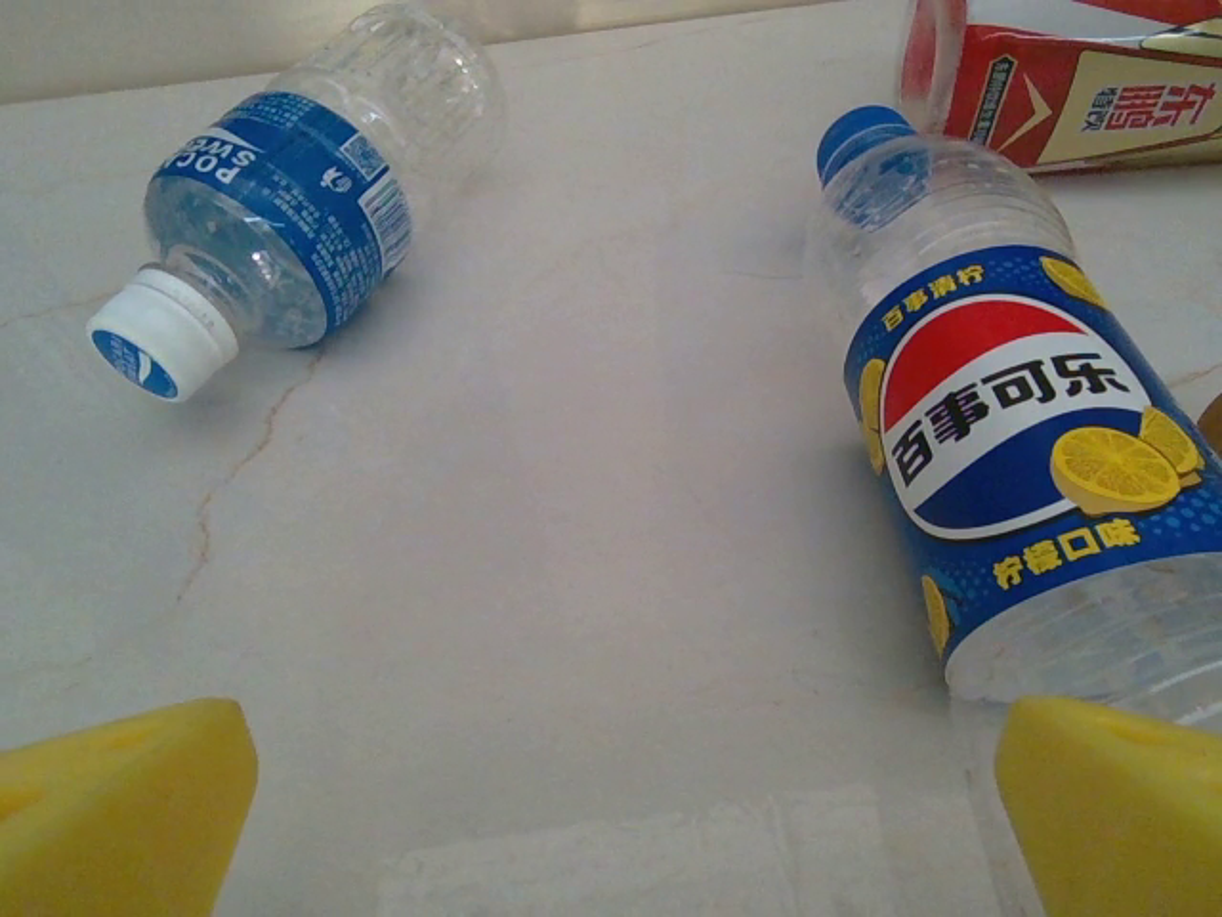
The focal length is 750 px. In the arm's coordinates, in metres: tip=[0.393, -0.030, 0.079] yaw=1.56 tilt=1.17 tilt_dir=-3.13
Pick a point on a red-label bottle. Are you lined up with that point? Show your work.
Red-label bottle: at (1070, 86)
Where the gripper would land if lowered vertically: (644, 864)
Gap right in the picture ~ 0.144 m
Gap up in the picture ~ 0.209 m
Picture right, in the arm's axes = (cos(yaw), sin(yaw)) = (cos(1.56), sin(1.56)) = (0.011, 1.000)
Picture up, in the arm's axes = (-sin(yaw), cos(yaw)) = (-1.000, 0.011)
Move = gap right * picture right + gap up * picture up = 0.144 * (0.011, 1.000) + 0.209 * (-1.000, 0.011) = (-0.207, 0.146) m
Goal = tip + move = (0.393, -0.030) + (-0.207, 0.146) = (0.186, 0.116) m
Length of the move = sqrt((-0.207)**2 + 0.146**2) = 0.253 m
Lined up (within 0.02 m)? 0.253 >= 0.02, so no
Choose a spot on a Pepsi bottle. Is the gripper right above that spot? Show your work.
Pepsi bottle: at (1012, 409)
Where the gripper would land if lowered vertically: (644, 864)
Gap right in the picture ~ 0.070 m
Gap up in the picture ~ 0.059 m
Picture right, in the arm's axes = (cos(yaw), sin(yaw)) = (cos(1.56), sin(1.56)) = (0.011, 1.000)
Picture up, in the arm's axes = (-sin(yaw), cos(yaw)) = (-1.000, 0.011)
Move = gap right * picture right + gap up * picture up = 0.070 * (0.011, 1.000) + 0.059 * (-1.000, 0.011) = (-0.058, 0.071) m
Goal = tip + move = (0.393, -0.030) + (-0.058, 0.071) = (0.335, 0.041) m
Length of the move = sqrt((-0.058)**2 + 0.071**2) = 0.092 m
Lined up (within 0.02 m)? 0.092 >= 0.02, so no
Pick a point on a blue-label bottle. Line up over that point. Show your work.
Blue-label bottle: at (289, 203)
Where the gripper would land if lowered vertically: (644, 864)
Gap right in the picture ~ -0.091 m
Gap up in the picture ~ 0.150 m
Picture right, in the arm's axes = (cos(yaw), sin(yaw)) = (cos(1.56), sin(1.56)) = (0.011, 1.000)
Picture up, in the arm's axes = (-sin(yaw), cos(yaw)) = (-1.000, 0.011)
Move = gap right * picture right + gap up * picture up = -0.091 * (0.011, 1.000) + 0.150 * (-1.000, 0.011) = (-0.151, -0.089) m
Goal = tip + move = (0.393, -0.030) + (-0.151, -0.089) = (0.242, -0.119) m
Length of the move = sqrt((-0.151)**2 + (-0.089)**2) = 0.175 m
Lined up already (within 0.02 m)? 0.175 >= 0.02, so no
